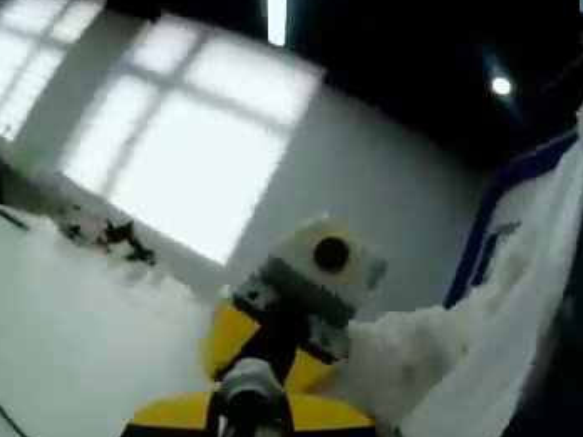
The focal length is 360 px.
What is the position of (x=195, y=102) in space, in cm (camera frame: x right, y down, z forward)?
(-73.1, -91.1, 259.5)

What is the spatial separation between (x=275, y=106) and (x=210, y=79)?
572mm

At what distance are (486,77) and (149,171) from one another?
2.614m

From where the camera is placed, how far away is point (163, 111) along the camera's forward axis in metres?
2.561

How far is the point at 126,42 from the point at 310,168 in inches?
77.14

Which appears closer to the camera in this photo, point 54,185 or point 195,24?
point 54,185

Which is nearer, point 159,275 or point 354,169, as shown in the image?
point 159,275

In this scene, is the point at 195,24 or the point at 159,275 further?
the point at 195,24

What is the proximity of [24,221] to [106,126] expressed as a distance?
154.8 cm

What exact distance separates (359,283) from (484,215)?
2718 mm

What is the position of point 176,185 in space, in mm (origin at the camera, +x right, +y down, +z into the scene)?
(-835, -252, 2498)

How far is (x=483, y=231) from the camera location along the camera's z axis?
8.044ft

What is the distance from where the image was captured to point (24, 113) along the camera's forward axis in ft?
7.946

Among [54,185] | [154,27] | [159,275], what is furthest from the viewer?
[154,27]

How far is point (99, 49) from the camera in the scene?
2573 mm

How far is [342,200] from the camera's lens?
102.10 inches

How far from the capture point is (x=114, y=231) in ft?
5.624

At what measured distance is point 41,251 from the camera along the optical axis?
37.97 inches

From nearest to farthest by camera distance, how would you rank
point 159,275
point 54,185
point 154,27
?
point 159,275 → point 54,185 → point 154,27

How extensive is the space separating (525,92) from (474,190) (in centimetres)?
93.9

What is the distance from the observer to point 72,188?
7.840 feet

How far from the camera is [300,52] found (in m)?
2.722

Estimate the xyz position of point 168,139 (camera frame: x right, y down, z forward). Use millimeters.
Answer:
(-922, -609, 2536)
